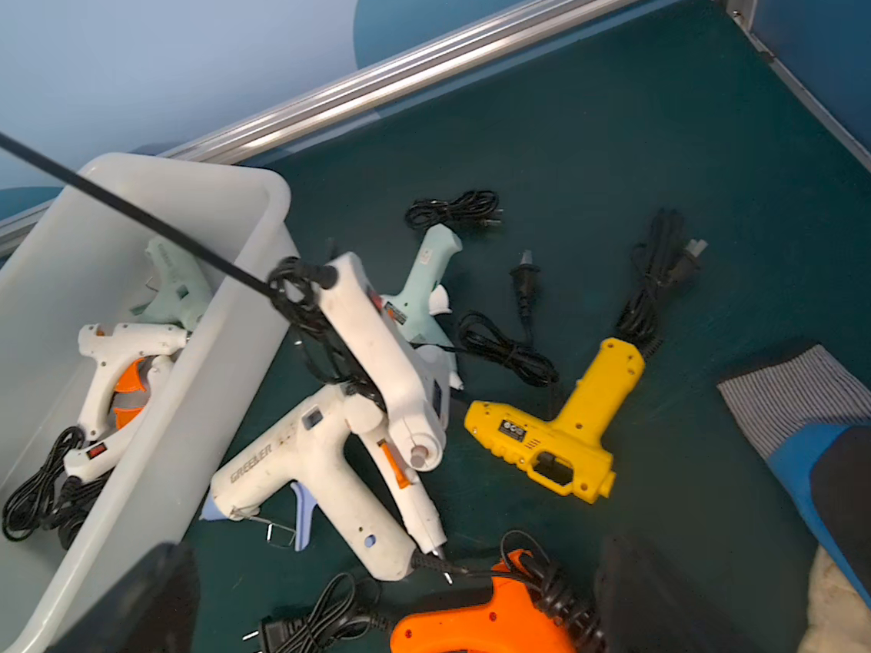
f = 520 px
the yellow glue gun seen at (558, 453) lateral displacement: right 119 mm
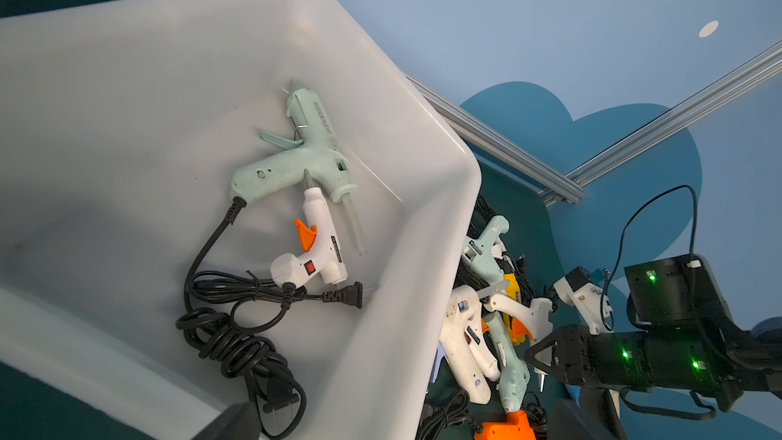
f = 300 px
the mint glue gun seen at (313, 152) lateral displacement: left 106 mm
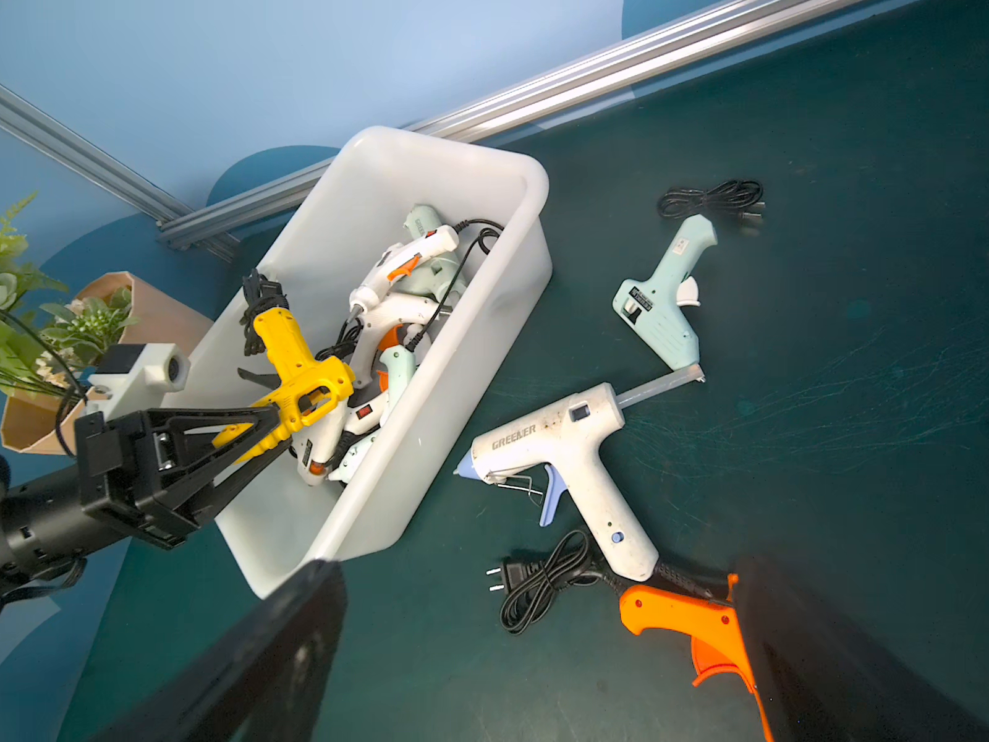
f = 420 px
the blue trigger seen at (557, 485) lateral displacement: right 21 mm
